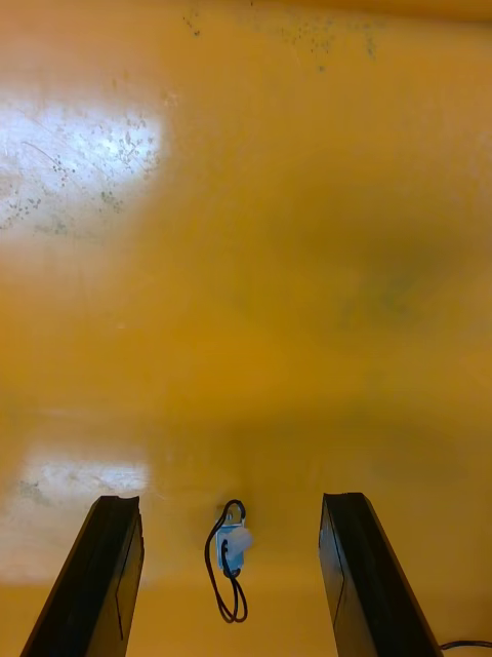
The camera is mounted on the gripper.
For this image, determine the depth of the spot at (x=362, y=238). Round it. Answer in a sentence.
It's roughly 5 inches from the lens.
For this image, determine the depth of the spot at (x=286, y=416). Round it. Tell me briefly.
Depth: 6 inches.
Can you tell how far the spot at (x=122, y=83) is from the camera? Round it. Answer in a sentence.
I'd say 5 inches.
